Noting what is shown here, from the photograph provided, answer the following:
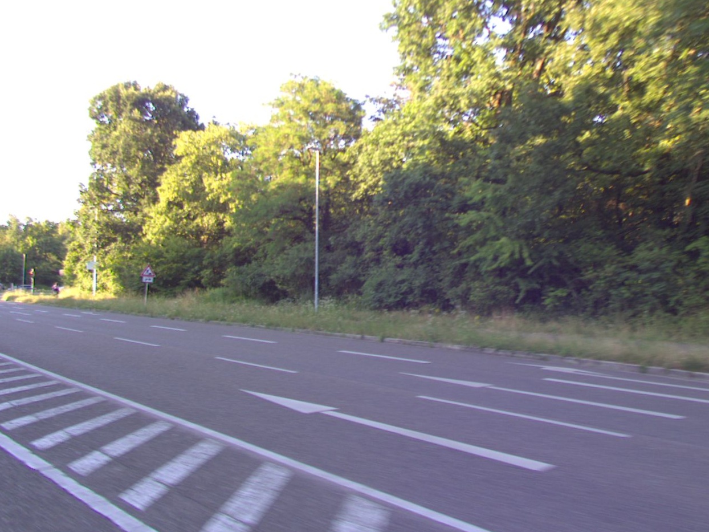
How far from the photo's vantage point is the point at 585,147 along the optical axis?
64.7 ft

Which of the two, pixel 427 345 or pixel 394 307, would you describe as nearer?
pixel 427 345

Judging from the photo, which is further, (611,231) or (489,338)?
(611,231)

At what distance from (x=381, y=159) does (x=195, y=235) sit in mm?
27899

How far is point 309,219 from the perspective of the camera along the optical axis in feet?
118

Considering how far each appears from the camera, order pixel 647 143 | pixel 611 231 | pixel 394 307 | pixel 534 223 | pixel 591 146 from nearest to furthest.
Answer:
pixel 647 143
pixel 591 146
pixel 534 223
pixel 611 231
pixel 394 307

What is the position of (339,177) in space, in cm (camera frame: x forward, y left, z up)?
(3536, 87, 529)

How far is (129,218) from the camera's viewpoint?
190ft

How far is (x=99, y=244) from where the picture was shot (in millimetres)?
55696

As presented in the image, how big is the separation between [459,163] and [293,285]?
12.7 m

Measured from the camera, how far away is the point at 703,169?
21.5 metres

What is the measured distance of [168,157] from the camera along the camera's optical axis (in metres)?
58.0

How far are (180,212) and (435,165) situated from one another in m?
33.8

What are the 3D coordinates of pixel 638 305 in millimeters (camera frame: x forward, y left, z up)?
(17976, -9313, -1276)

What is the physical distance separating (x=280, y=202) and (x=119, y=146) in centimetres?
2614

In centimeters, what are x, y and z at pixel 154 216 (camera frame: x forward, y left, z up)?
(5199, 1764, 423)

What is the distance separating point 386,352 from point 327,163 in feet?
67.7

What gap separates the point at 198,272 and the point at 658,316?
3819cm

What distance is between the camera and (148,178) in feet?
177

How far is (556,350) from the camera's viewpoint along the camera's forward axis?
1377 centimetres

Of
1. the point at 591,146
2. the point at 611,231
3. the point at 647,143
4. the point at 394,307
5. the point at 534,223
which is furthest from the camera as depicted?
the point at 394,307

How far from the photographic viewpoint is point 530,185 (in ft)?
62.7
